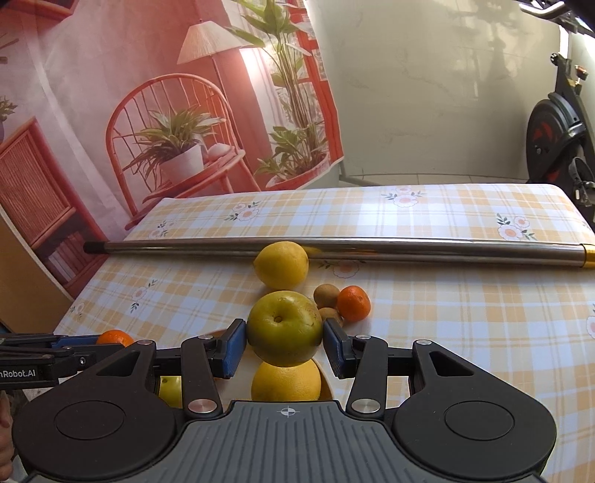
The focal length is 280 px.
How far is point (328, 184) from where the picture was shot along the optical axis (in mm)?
1264

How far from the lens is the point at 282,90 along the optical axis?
88.0 centimetres

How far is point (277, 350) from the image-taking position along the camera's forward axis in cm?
12.9

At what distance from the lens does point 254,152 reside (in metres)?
0.928

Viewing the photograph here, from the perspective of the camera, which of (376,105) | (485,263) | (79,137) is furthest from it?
(376,105)

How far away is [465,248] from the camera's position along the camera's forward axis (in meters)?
0.264

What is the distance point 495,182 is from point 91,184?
5.535 ft

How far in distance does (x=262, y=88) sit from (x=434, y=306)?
35.16 inches

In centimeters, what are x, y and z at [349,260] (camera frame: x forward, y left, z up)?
(33.8, -7.8, 0.0)

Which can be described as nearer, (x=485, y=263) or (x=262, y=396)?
(x=262, y=396)

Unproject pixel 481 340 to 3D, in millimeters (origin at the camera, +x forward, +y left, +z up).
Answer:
(209, -187, -77)

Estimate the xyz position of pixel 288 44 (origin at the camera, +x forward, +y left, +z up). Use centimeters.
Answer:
(80.7, -1.0, 80.5)

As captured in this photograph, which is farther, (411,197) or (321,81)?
(321,81)

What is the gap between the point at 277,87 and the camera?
33.98 inches

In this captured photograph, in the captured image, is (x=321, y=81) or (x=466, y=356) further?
(x=321, y=81)

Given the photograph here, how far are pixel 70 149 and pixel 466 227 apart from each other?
34.15 inches

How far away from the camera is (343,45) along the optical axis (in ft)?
3.130

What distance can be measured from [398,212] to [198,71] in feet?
2.349

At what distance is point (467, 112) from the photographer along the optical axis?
0.969 metres

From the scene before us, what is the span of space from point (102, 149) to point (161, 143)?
17.9 cm

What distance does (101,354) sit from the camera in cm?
15.6

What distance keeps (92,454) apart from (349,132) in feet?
4.683

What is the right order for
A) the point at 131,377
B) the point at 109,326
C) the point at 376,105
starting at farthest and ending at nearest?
the point at 376,105
the point at 109,326
the point at 131,377
